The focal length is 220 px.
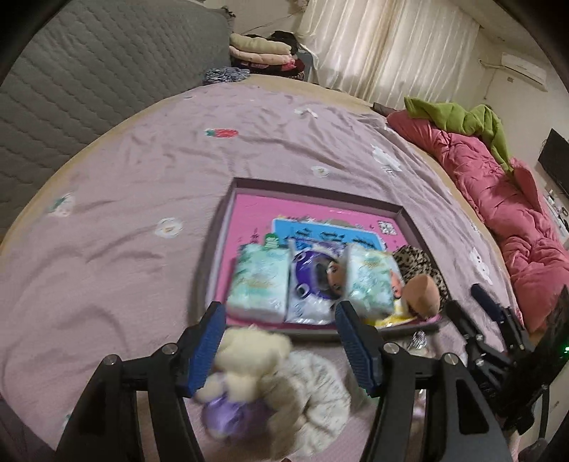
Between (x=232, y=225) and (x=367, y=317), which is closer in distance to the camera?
(x=367, y=317)

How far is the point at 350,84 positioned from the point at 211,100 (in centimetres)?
236.3

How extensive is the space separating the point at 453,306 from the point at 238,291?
201mm

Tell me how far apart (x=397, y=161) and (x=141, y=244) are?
66.2 cm

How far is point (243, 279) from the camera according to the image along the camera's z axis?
0.644ft

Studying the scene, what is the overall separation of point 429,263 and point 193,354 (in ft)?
1.04

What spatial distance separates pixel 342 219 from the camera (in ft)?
1.10

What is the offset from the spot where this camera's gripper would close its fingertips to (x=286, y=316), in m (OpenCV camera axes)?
(0.004, 0.026, 0.059)

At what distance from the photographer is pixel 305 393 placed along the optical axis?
144 mm

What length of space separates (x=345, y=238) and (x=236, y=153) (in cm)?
26.6

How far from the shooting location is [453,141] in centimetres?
67.0

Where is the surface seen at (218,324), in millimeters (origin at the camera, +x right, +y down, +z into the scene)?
(-33, 39, 105)

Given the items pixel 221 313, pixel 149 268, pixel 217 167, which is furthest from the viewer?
pixel 217 167

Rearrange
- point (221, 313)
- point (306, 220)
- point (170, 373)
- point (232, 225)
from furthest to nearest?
point (306, 220) > point (232, 225) > point (221, 313) > point (170, 373)

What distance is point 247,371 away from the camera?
14.2 centimetres

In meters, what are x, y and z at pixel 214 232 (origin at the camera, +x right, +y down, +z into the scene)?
(-0.075, -0.018, 0.237)

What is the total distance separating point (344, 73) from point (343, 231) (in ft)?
8.90

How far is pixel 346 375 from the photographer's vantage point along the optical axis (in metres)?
0.18

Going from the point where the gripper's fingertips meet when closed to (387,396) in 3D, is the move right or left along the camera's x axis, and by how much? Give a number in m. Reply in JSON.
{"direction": "right", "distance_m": 0.033}

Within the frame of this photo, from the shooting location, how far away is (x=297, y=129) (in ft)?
1.68

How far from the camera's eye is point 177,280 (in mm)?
217

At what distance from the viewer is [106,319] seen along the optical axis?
0.497ft

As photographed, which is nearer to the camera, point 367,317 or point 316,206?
point 367,317

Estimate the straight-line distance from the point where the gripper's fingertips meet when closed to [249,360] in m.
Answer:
0.05

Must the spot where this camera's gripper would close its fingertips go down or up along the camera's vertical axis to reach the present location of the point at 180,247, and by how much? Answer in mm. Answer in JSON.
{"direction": "up", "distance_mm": 35}

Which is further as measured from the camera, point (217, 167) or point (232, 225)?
point (217, 167)

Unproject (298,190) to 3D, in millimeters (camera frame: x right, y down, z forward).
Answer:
(25, -90, 332)
